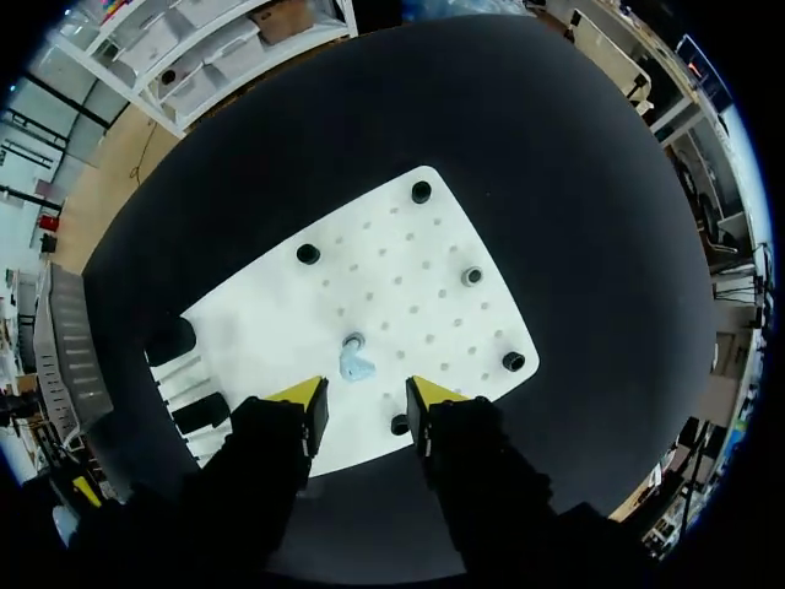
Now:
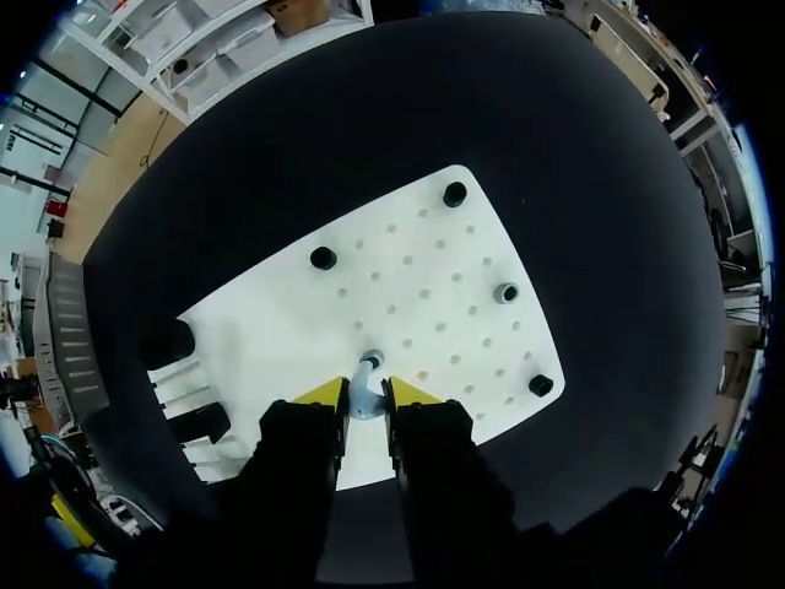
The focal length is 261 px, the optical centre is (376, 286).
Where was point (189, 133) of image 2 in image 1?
[181, 145]
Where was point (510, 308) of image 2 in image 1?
[477, 290]
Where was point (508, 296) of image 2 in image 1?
[473, 278]
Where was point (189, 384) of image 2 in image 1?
[191, 378]
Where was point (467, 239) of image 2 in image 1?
[435, 231]
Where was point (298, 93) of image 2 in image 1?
[281, 106]
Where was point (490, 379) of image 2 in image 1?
[463, 357]
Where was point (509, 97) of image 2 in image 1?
[476, 98]
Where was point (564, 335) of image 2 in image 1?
[534, 314]
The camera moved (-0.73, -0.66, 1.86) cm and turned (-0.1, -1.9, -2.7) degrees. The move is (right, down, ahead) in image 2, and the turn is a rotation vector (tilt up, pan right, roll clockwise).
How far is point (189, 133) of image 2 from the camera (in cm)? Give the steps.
Match in image 1: (181, 145)
Lens distortion: too large to triangulate
Depth ≈ 17.6 cm
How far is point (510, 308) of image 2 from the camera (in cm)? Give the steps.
Match in image 1: (477, 290)
Lens distortion: too large to triangulate
Depth ≈ 13.1 cm
